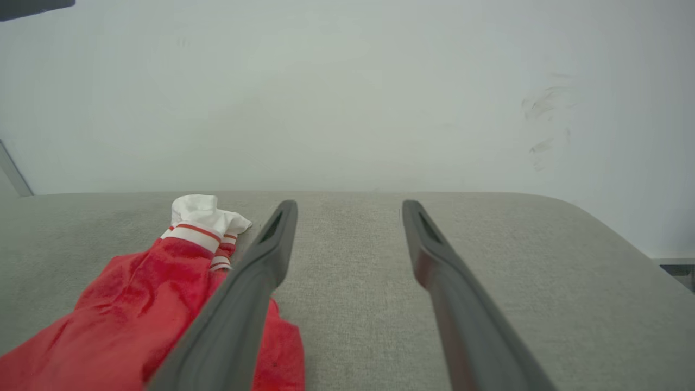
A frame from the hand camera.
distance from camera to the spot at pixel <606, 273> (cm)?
approx. 26.4 cm
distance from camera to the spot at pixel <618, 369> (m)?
approx. 0.181 m
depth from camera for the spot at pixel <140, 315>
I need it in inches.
approx. 6.9 in
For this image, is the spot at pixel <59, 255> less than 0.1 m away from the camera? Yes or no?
no
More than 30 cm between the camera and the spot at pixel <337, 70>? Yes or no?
yes
